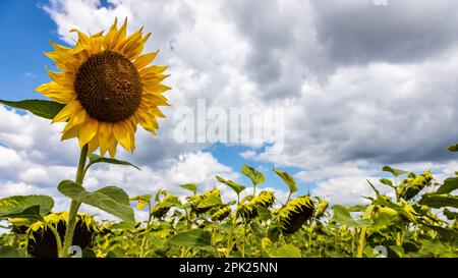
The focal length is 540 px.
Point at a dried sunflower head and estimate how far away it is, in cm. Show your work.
Pixel: (59, 222)
Edge pixels: (26, 242), (97, 224)
Apparent span = sqrt((97 - 26)^2 + (242 - 224)^2) = 73 px
True span ≈ 14.6 cm
Distance = focal length * true span / apparent span = 540 * 14.6 / 73 = 108.0 cm
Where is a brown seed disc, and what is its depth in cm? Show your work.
Pixel: (108, 87)
Edge pixels: (93, 55), (123, 118)
Apparent span = sqrt((123 - 93)^2 + (118 - 55)^2) = 70 px
True span ≈ 14.1 cm
Distance = focal length * true span / apparent span = 540 * 14.1 / 70 = 108.8 cm
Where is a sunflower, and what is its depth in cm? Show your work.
Pixel: (106, 89)
Edge pixels: (102, 32), (111, 156)
Apparent span = sqrt((111 - 102)^2 + (156 - 32)^2) = 124 px
True span ≈ 25.3 cm
Distance = focal length * true span / apparent span = 540 * 25.3 / 124 = 110.2 cm
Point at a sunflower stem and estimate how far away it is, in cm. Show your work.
Pixel: (74, 206)
Edge pixels: (64, 257), (86, 145)
Apparent span = sqrt((86 - 64)^2 + (257 - 145)^2) = 114 px
True span ≈ 19.3 cm
Distance = focal length * true span / apparent span = 540 * 19.3 / 114 = 91.4 cm
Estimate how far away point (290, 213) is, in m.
1.137
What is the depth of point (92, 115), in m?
1.100
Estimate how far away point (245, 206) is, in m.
1.267
